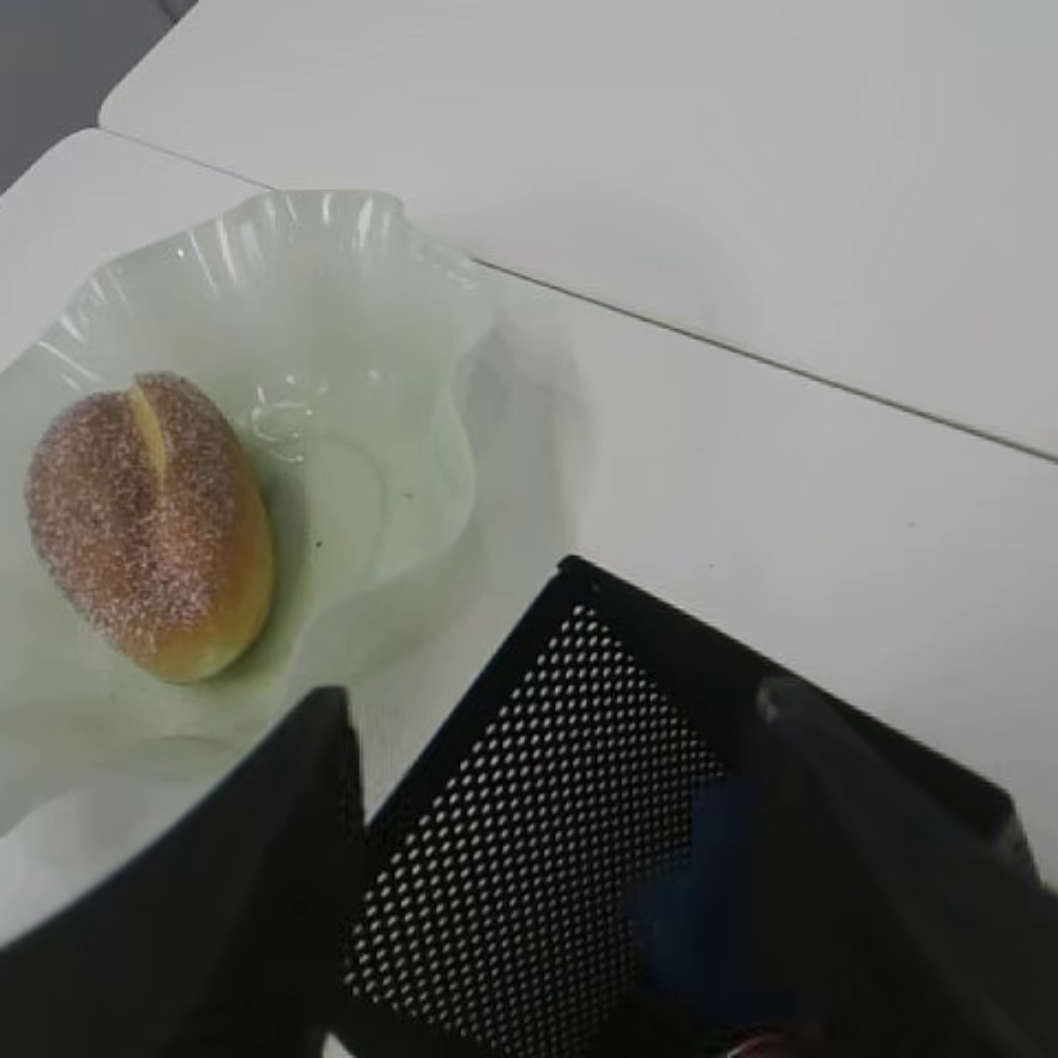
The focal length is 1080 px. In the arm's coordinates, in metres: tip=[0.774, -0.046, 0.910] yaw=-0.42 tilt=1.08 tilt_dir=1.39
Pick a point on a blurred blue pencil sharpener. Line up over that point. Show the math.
Blurred blue pencil sharpener: at (717, 884)
Going straight down, the gripper lands at: (795, 949)
Gap right in the image ~ -0.007 m
Gap up in the image ~ 0.007 m
Image right, in the arm's axes = (cos(yaw), sin(yaw)) = (cos(-0.42), sin(-0.42)) = (0.913, -0.408)
Image up, in the arm's axes = (-sin(yaw), cos(yaw)) = (0.408, 0.913)
Move = gap right * image right + gap up * image up = -0.007 * (0.913, -0.408) + 0.007 * (0.408, 0.913) = (-0.004, 0.009) m
New position = tip + move = (0.774, -0.046) + (-0.004, 0.009) = (0.770, -0.037) m
Distance to move = sqrt((-0.004)**2 + 0.009**2) = 0.010 m
Lined up before the move (within 0.02 m)? 0.010 < 0.02, so yes
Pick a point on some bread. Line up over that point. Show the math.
Bread: at (150, 523)
Going straight down, the gripper lands at: (795, 949)
Gap right in the image ~ -0.156 m
Gap up in the image ~ 0.119 m
Image right, in the arm's axes = (cos(yaw), sin(yaw)) = (cos(-0.42), sin(-0.42)) = (0.913, -0.408)
Image up, in the arm's axes = (-sin(yaw), cos(yaw)) = (0.408, 0.913)
Move = gap right * image right + gap up * image up = -0.156 * (0.913, -0.408) + 0.119 * (0.408, 0.913) = (-0.094, 0.172) m
New position = tip + move = (0.774, -0.046) + (-0.094, 0.172) = (0.680, 0.126) m
Distance to move = sqrt((-0.094)**2 + 0.172**2) = 0.196 m
Lined up before the move (within 0.02 m)? 0.196 >= 0.02, so no
